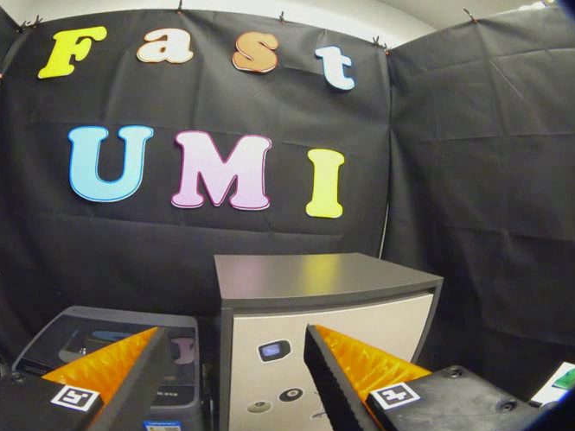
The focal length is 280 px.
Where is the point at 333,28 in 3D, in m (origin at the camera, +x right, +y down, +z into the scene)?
(0.289, -1.097, 1.142)

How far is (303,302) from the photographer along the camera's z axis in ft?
1.22

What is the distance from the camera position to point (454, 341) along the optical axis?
2.756 ft

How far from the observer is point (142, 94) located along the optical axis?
0.86m

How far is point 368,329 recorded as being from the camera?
41.3 cm

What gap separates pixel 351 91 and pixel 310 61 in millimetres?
240

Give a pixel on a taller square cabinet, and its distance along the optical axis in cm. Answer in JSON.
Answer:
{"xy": [324, 283], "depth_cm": 43.9}

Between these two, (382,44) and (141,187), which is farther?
(382,44)

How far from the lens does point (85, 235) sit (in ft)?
2.60

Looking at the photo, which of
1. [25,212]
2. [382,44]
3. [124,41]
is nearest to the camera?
[25,212]

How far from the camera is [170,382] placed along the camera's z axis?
42.6 centimetres

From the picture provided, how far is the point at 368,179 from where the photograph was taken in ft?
3.90

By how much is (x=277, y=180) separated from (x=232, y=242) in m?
0.31

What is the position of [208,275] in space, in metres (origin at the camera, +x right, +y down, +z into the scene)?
(-0.275, 0.246, 0.962)

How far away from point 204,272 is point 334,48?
1.28 m

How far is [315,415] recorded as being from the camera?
1.378 feet

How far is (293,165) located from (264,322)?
0.81 metres

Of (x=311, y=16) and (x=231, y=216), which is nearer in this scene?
(x=231, y=216)

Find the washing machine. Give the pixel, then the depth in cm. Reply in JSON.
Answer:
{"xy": [178, 408], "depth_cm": 36.3}
